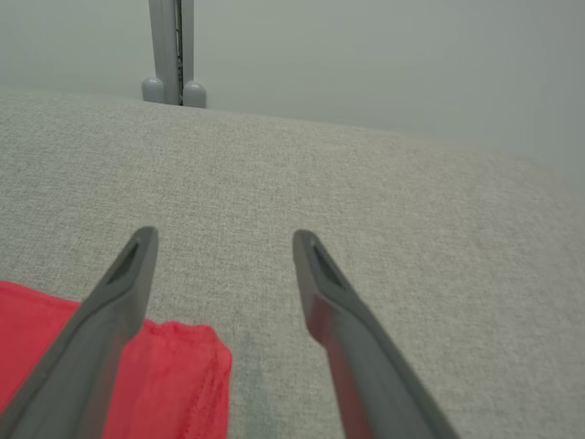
[request] How far away does the spot at <193, 337> sit from the point where this was shot? In meters, please. Format: JSON
[reply] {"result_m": 0.142}
[request] Which one is less deep in the scene, the spot at <76, 128> or the spot at <247, 50>? Format: JSON
[reply] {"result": "spot at <76, 128>"}
[request] What's the depth to the spot at <163, 1>? In meters, please. Format: JSON
[reply] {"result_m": 0.464}
